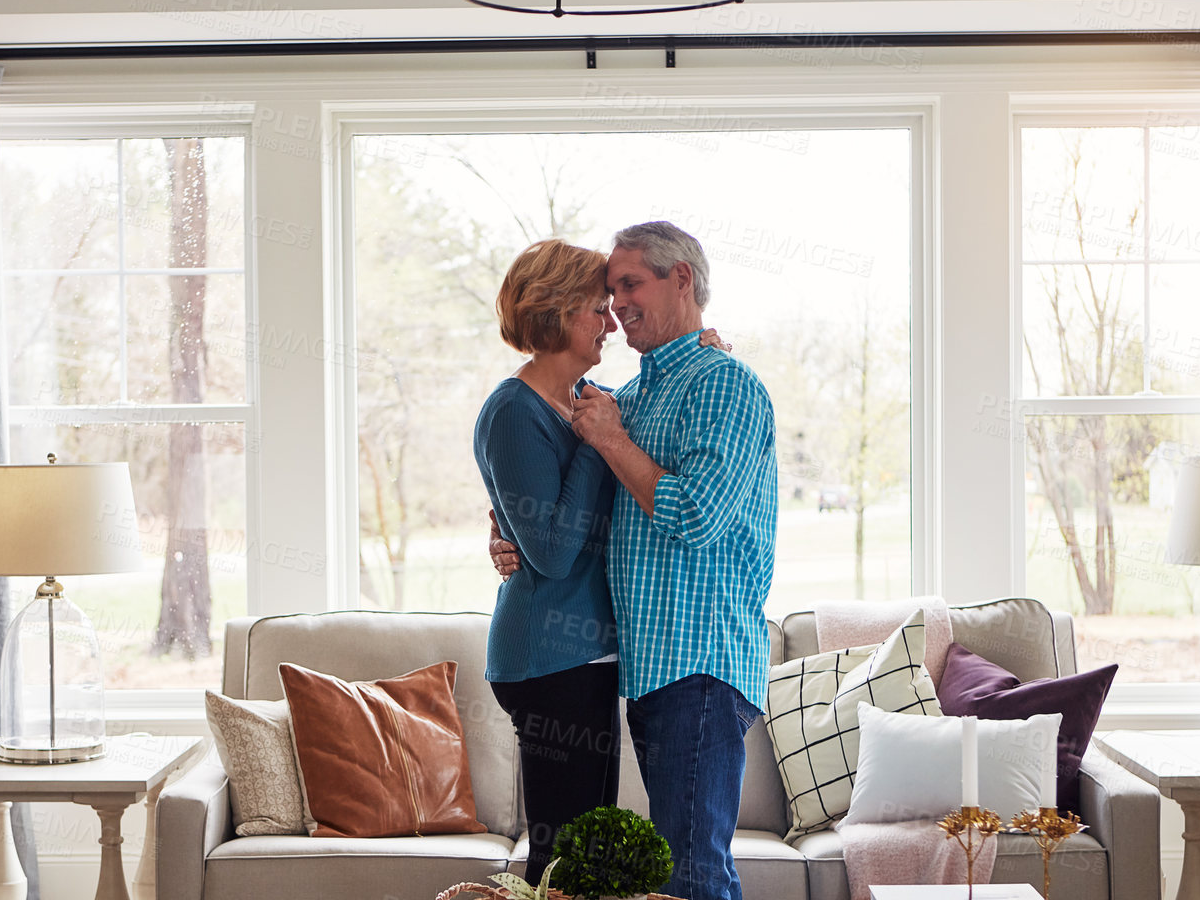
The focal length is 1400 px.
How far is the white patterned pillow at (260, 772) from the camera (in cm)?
313.3
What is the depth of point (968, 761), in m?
2.027
